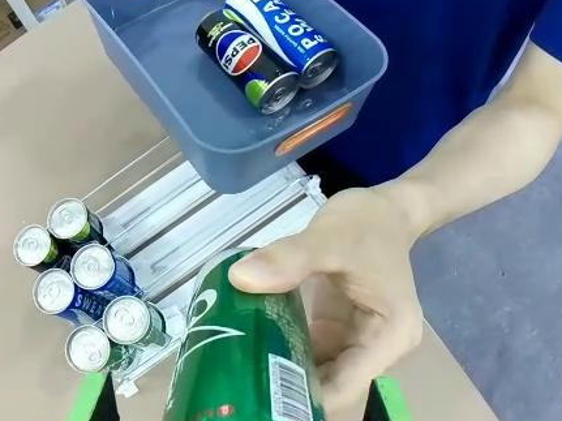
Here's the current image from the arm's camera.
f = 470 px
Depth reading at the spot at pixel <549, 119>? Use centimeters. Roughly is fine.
39 centimetres or so.
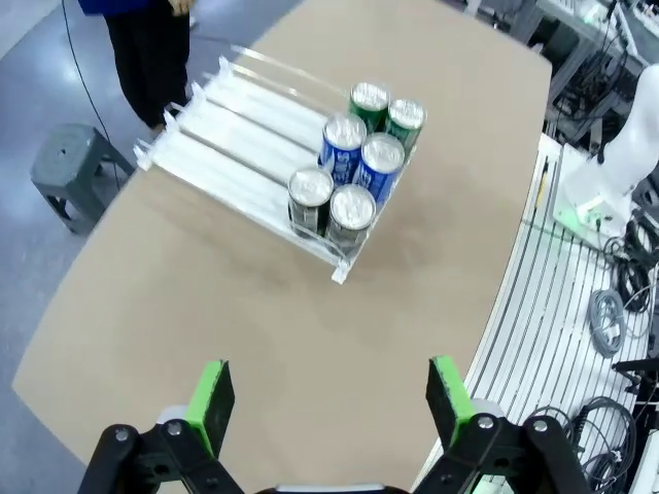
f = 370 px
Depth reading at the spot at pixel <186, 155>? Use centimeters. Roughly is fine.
55 centimetres or so.
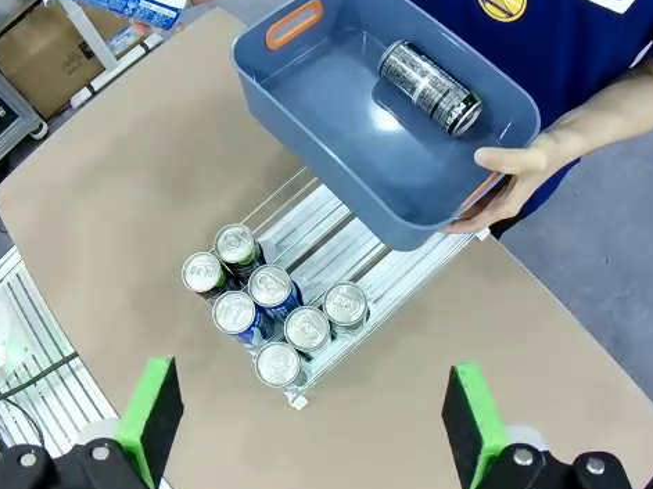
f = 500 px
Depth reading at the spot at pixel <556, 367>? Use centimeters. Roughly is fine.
66 centimetres or so.
